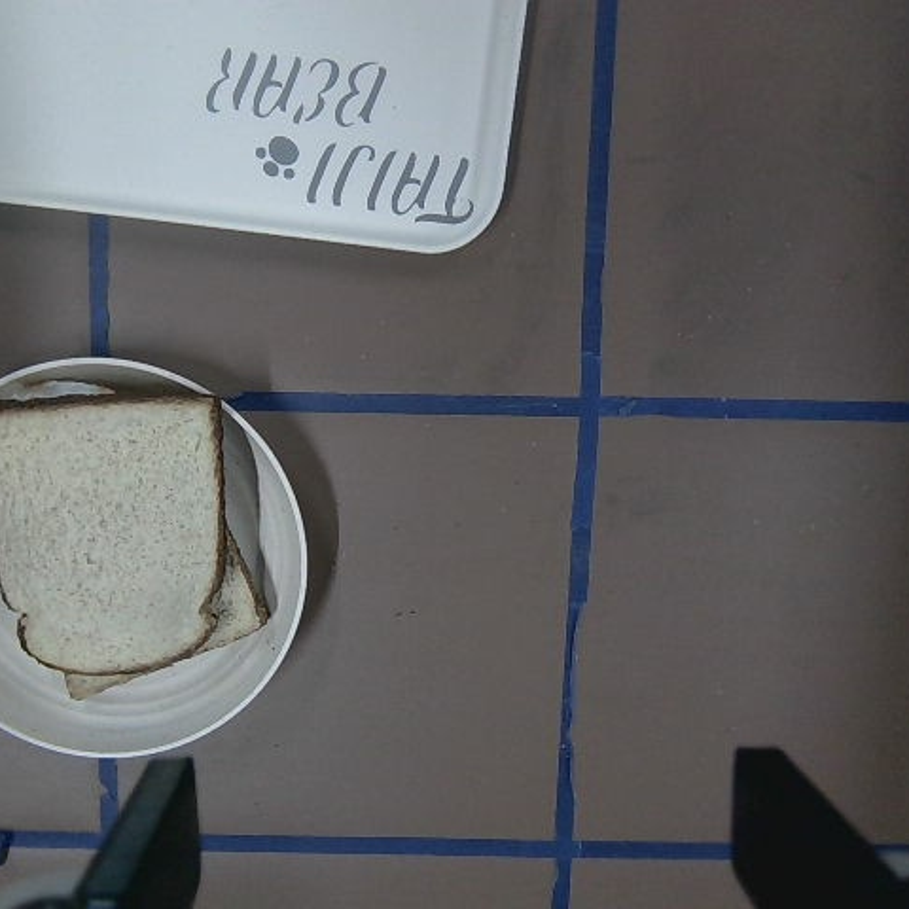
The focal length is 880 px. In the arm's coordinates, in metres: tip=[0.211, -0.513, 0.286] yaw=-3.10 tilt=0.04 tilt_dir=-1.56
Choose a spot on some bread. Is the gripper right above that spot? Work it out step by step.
Bread: at (106, 510)
Spot straight below the gripper: (418, 528)
Offset right in the picture ≈ -0.144 m
Offset up in the picture ≈ 0.018 m
Picture right, in the arm's axes = (cos(yaw), sin(yaw)) = (cos(-3.10), sin(-3.10)) = (-0.999, -0.042)
Picture up, in the arm's axes = (-sin(yaw), cos(yaw)) = (0.042, -0.999)
Move = offset right × picture right + offset up × picture up = -0.144 × (-0.999, -0.042) + 0.018 × (0.042, -0.999) = (0.145, -0.012) m
New position = tip + move = (0.211, -0.513) + (0.145, -0.012) = (0.356, -0.525) m
Length of the move = √(0.145² + (-0.012)²) = 0.145 m
Lined up (within 0.02 m)? 0.145 ≥ 0.02, so no
